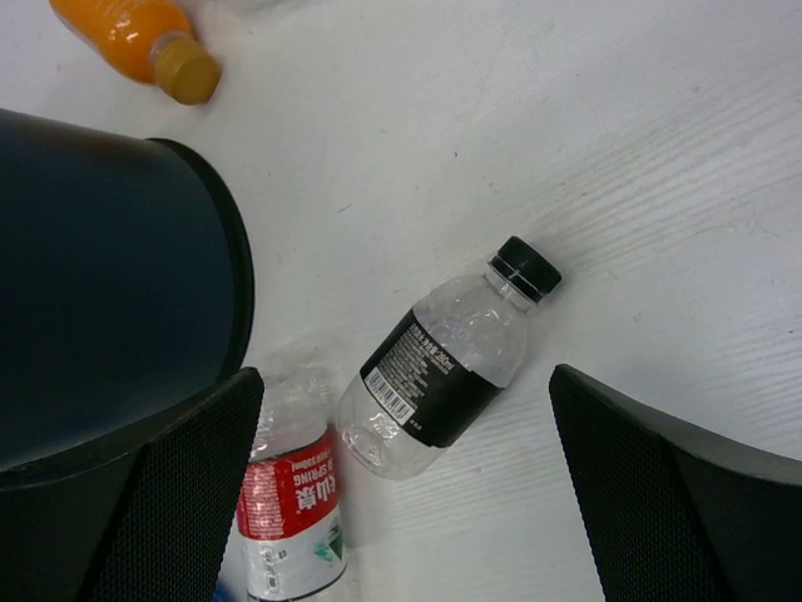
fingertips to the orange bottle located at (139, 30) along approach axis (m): 0.264
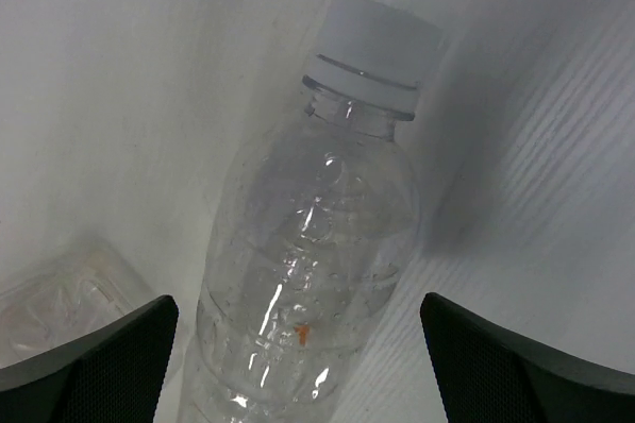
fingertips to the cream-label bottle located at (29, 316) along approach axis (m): 0.039
